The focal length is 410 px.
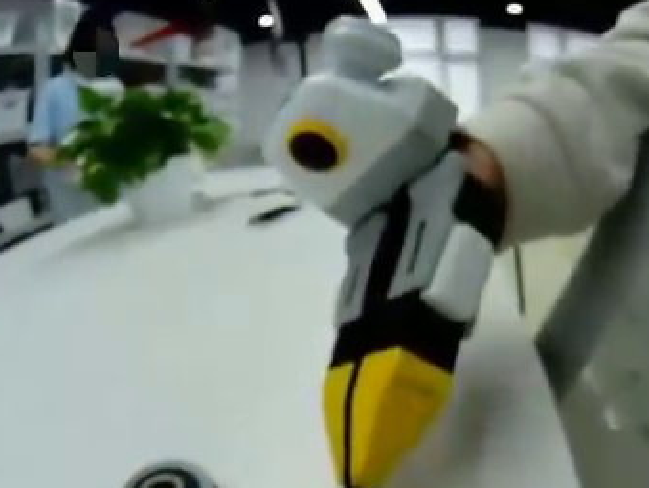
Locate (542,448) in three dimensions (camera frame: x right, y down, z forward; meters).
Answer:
(0.102, 0.090, 0.150)

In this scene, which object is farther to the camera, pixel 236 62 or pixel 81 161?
pixel 236 62

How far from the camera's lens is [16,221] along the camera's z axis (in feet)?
6.65

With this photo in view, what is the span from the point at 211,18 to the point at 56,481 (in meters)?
5.03

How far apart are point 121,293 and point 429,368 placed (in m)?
0.38

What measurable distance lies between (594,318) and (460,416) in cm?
12.2

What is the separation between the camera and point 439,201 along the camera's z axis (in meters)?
0.15

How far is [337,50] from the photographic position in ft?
0.54

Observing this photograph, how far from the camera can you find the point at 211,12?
412.9 cm

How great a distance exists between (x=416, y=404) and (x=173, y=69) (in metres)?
3.98

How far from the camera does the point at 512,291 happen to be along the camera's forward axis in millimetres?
325

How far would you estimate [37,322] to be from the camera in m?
0.36

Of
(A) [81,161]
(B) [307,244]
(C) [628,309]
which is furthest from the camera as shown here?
(A) [81,161]

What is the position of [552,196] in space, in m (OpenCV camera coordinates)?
(0.125, -0.033, 0.202)

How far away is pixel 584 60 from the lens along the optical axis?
0.21 m

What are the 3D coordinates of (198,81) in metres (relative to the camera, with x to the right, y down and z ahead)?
(-1.296, -1.740, 3.871)

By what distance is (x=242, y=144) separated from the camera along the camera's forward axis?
4.40 metres

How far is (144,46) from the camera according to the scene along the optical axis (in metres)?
3.13

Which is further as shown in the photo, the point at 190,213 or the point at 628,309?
the point at 190,213

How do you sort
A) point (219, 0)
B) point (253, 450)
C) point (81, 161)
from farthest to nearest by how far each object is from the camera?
point (219, 0) → point (81, 161) → point (253, 450)

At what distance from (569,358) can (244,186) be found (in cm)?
105.5

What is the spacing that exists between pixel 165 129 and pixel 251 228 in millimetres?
289

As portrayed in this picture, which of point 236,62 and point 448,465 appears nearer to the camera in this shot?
point 448,465
